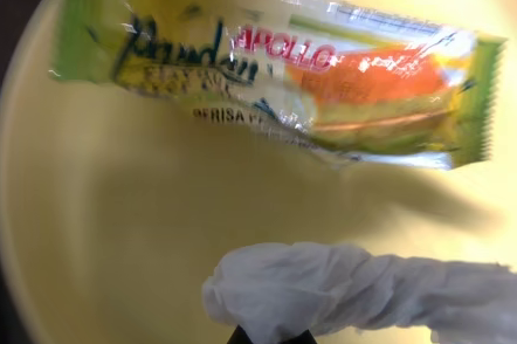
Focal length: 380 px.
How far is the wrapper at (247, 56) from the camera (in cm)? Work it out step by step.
True size ~ 13.1 cm
Opposite edges: (63, 13), (488, 113)
Size in the image = sqrt((488 - 63)**2 + (113 - 13)**2) = 437 px
Distance = focal length * true size / size in the image = 380 * 13.1 / 437 = 11.4 cm
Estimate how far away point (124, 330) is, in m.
0.117
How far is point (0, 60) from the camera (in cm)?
12.4
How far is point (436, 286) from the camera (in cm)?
9.0
